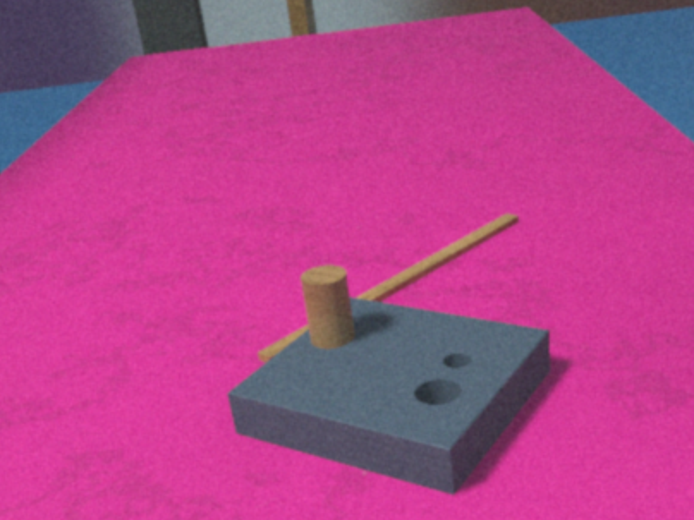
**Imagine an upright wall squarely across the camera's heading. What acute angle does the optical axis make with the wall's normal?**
Approx. 23 degrees

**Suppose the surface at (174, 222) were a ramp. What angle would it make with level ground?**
Approx. 0 degrees

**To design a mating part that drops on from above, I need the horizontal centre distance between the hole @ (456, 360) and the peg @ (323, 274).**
Approx. 5.5 cm

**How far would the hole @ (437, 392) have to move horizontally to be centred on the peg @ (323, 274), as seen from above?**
Approx. 6.2 cm

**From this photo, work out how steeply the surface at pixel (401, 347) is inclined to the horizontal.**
Approx. 0 degrees

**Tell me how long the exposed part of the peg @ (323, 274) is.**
Approx. 2.8 cm

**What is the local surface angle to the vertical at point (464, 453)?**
Approx. 0 degrees

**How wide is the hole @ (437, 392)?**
Approx. 1.7 cm

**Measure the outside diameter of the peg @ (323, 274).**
Approx. 1.8 cm

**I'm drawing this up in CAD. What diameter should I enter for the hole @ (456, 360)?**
Approx. 1.1 cm

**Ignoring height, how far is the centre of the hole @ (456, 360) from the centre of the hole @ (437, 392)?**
Approx. 2.2 cm

